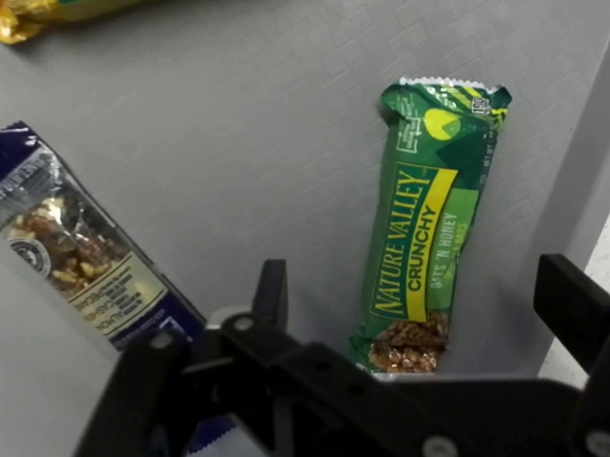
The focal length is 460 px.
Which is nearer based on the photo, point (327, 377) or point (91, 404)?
point (327, 377)

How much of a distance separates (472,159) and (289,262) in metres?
0.09

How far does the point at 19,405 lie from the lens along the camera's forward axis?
0.24m

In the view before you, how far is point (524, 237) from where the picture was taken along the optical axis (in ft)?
0.70

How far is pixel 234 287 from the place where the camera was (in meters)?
0.22

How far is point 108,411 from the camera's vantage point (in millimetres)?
86

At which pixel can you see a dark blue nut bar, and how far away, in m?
(85, 254), 0.193 m

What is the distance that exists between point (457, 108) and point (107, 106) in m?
0.14

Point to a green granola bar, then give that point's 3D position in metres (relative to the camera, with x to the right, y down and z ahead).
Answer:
[422, 216], at (0.046, -0.005, 0.180)

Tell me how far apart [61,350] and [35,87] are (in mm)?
121

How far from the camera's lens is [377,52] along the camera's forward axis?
18.5 centimetres

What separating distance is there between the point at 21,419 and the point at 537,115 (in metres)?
0.28

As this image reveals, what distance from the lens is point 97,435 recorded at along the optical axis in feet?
0.26

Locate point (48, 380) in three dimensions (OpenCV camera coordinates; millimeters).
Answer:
(-125, 74, 232)

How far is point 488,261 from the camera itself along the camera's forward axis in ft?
0.71

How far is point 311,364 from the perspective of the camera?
9.0 centimetres

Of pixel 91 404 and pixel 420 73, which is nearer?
pixel 420 73

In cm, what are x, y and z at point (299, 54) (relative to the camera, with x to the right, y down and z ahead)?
(-0.2, -6.9, 18.5)

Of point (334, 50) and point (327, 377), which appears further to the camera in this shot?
point (334, 50)
